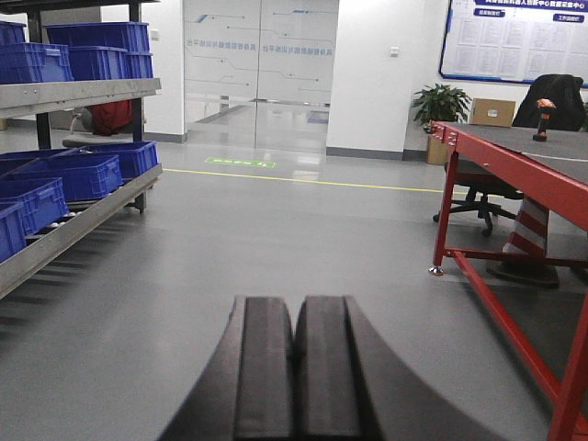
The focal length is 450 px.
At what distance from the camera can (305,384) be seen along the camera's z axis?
8.7 cm

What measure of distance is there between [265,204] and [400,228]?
99.6cm

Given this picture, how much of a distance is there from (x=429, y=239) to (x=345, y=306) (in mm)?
2882

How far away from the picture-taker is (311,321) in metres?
0.104

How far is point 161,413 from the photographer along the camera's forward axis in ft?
4.370

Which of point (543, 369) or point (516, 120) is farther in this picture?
point (516, 120)

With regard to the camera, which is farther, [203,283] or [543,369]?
[203,283]

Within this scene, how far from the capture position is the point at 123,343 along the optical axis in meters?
1.645

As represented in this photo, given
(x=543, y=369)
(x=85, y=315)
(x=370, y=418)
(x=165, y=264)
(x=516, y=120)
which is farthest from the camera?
(x=516, y=120)

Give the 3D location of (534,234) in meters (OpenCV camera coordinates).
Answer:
(1.213, 0.139, 2.298)

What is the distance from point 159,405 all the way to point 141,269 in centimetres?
95.9

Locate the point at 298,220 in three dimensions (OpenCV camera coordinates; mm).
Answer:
(33, 88, 3071)

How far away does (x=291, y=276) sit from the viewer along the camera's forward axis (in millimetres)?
2244

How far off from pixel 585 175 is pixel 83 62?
1.923 m

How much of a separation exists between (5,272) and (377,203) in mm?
2666

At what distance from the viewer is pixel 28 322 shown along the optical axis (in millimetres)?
1734

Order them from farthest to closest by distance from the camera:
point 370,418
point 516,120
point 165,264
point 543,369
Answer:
point 516,120, point 165,264, point 543,369, point 370,418

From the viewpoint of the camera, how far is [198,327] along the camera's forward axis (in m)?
1.768

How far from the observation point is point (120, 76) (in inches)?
87.56

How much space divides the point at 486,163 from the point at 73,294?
179.4cm

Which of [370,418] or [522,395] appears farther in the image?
[522,395]

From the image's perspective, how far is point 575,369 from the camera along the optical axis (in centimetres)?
106.8

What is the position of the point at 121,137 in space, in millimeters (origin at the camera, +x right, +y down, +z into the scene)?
(-1253, -512, 3326)
